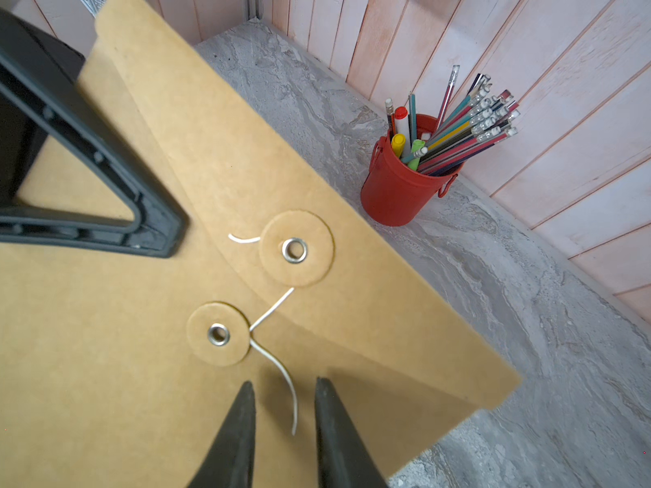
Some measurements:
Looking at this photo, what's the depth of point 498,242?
46 cm.
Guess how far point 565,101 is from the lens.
40 cm.
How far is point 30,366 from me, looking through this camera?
10 cm.
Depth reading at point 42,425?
10 cm.
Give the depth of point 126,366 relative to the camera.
10 cm.
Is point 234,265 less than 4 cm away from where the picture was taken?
No.
